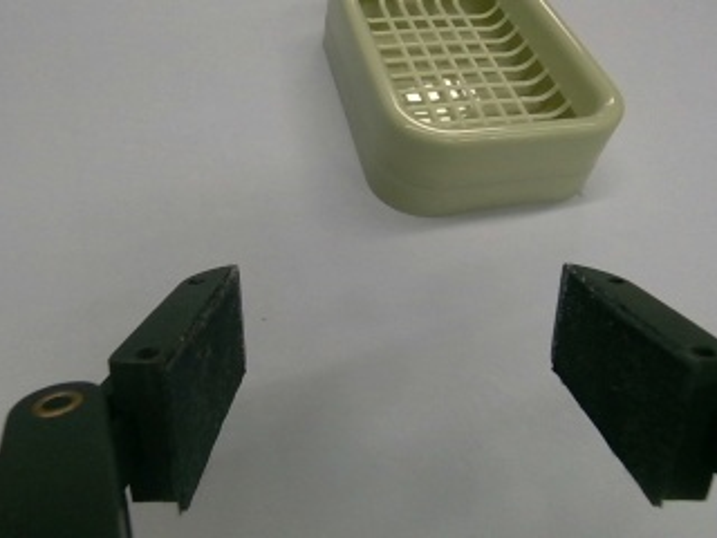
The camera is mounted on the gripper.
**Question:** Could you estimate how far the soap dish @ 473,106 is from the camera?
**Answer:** 6.9 in

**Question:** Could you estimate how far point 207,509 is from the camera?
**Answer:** 4.4 in

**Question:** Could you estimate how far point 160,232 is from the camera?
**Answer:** 6.1 in

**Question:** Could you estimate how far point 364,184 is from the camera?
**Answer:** 6.9 in

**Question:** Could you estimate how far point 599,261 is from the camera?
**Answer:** 6.5 in

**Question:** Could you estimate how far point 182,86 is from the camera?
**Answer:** 7.7 in

